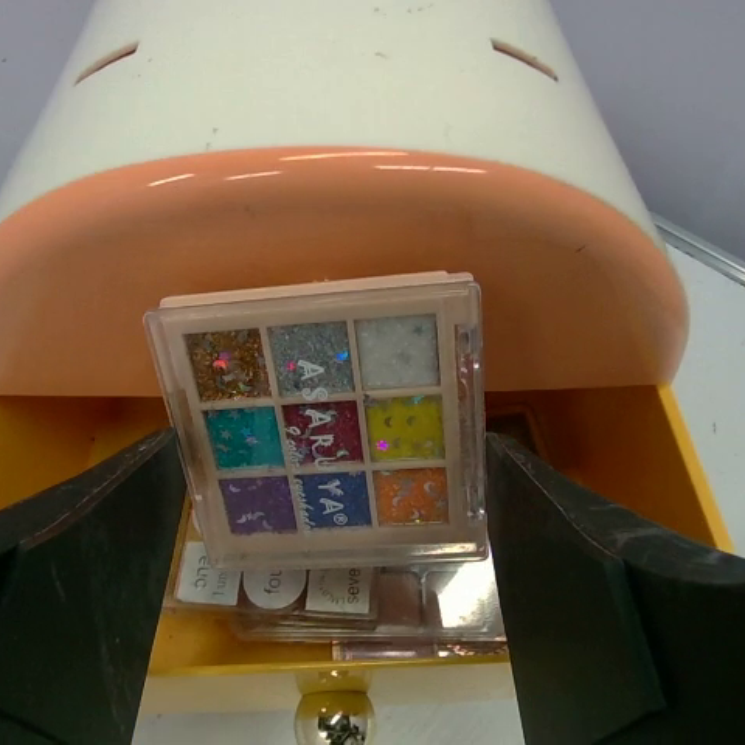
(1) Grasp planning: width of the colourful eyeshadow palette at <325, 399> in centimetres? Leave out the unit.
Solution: 6.8
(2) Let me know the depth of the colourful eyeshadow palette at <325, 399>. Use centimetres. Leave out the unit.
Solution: 13.2
